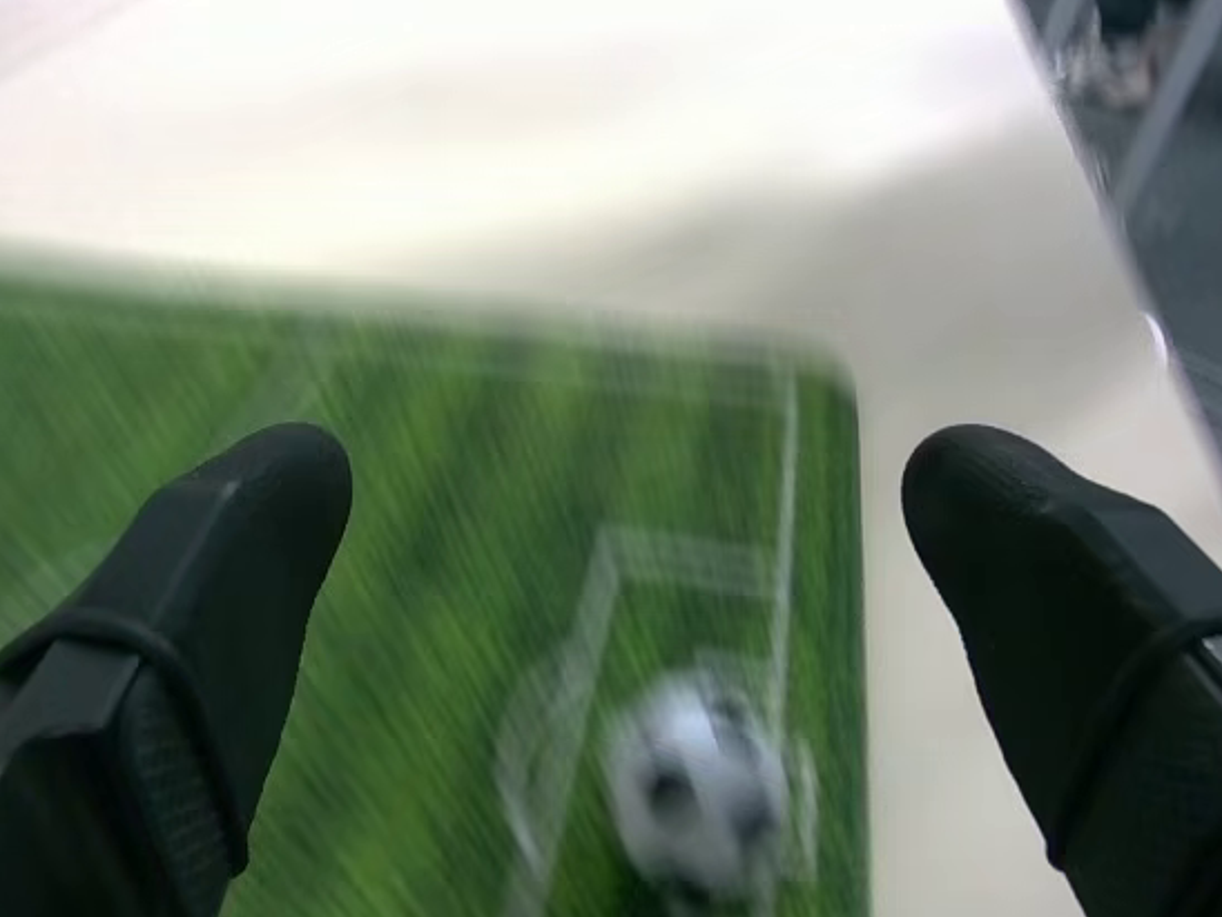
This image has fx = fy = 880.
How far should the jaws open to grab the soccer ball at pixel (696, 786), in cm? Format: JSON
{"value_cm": 2.5}
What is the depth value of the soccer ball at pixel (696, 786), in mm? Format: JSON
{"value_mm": 125}
